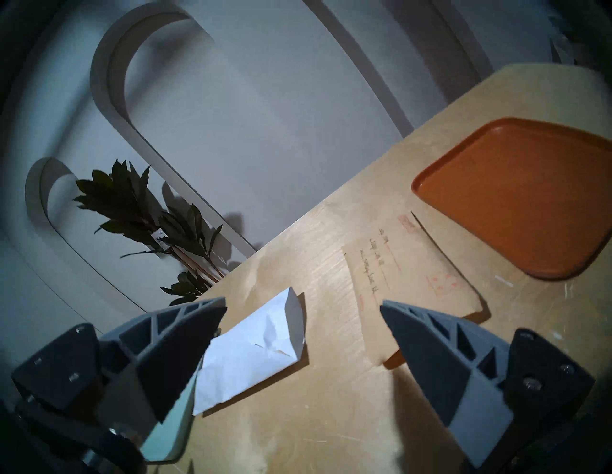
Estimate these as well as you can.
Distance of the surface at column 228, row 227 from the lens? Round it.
Looks like 1.7 metres.
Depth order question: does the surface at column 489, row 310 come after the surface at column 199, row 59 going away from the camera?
no
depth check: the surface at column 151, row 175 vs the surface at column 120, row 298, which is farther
The farther one is the surface at column 120, row 298.
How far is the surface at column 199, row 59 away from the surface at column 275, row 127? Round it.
Somewhere around 0.7 metres.
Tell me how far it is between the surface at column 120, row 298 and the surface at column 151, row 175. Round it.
They're about 1.3 metres apart.
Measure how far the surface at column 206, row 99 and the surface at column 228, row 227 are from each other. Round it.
It comes to 0.9 metres.
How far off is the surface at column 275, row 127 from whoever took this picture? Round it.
Close to 1.5 metres.
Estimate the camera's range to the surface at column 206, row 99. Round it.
About 1.4 metres from the camera.
